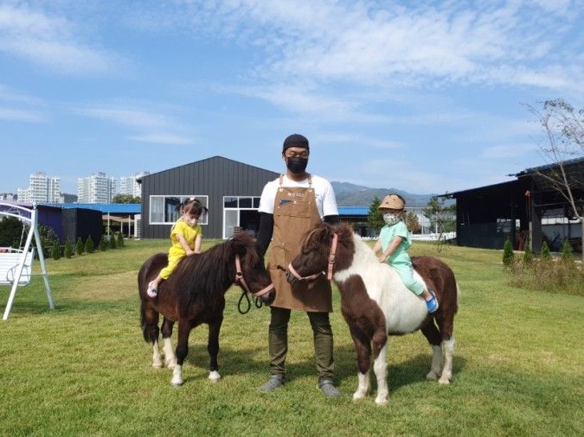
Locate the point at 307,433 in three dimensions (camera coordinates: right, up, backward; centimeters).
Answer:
(12, -162, -370)

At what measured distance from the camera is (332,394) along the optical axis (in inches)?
176

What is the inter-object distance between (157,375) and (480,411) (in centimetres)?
317

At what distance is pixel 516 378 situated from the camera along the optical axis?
16.9 ft

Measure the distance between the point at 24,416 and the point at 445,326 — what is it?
12.8 ft

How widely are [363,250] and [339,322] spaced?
4.05 metres

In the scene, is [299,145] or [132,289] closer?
[299,145]

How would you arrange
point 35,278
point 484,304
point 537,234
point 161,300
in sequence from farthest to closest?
point 537,234, point 35,278, point 484,304, point 161,300

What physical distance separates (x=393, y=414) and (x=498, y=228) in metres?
30.0

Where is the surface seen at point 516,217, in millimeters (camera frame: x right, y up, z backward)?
(14480, 83, -31532)

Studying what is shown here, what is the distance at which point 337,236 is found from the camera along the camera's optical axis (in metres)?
4.35

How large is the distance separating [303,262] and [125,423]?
1909 millimetres

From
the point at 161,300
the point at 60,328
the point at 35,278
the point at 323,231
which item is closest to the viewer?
the point at 323,231

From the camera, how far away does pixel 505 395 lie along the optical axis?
180 inches

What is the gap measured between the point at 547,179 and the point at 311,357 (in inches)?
825

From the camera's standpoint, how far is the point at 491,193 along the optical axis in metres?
31.9

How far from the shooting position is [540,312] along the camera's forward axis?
9.44 meters

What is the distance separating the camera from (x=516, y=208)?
31142 mm

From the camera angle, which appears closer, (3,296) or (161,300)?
(161,300)

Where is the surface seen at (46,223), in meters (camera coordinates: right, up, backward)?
(-13.15, -0.26, -26.20)

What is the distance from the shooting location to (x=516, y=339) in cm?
706

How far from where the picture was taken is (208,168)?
34812 millimetres

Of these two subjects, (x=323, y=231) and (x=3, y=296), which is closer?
(x=323, y=231)
